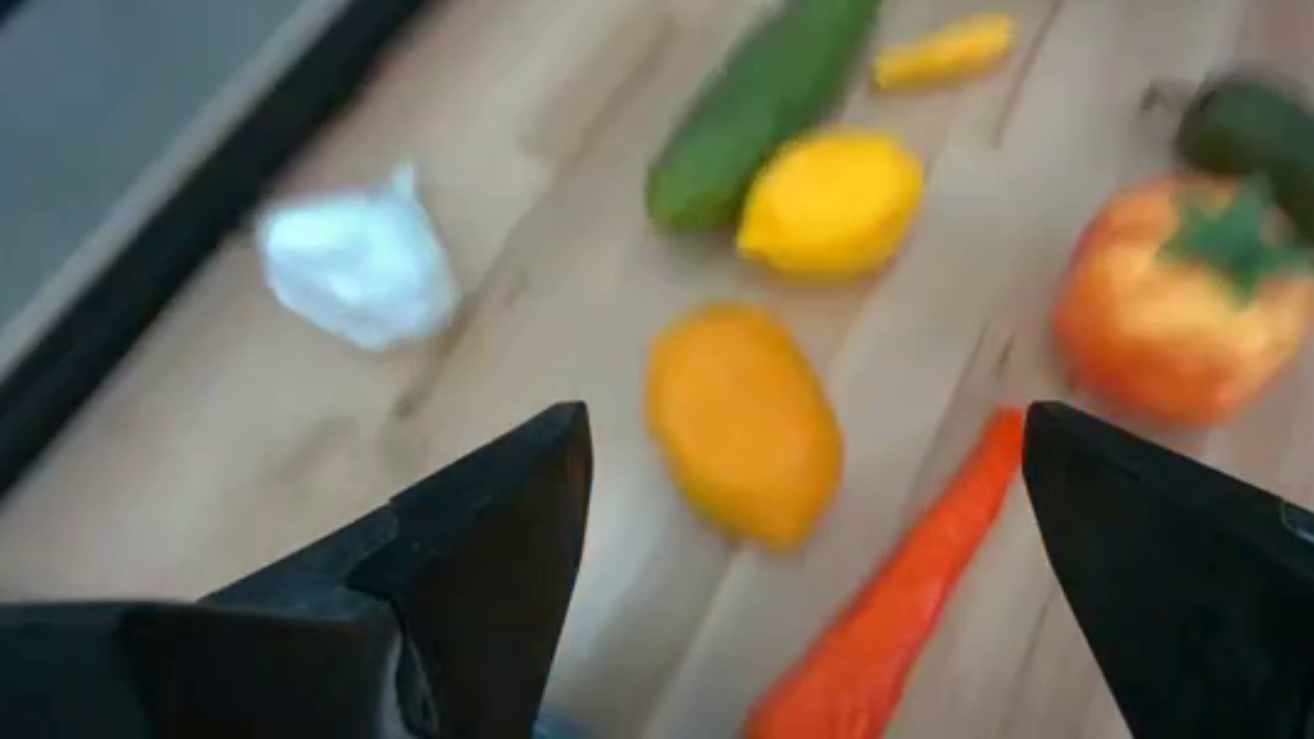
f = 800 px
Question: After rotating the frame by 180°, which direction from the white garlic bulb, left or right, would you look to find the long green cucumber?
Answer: left

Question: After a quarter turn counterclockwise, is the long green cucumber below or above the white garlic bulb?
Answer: above

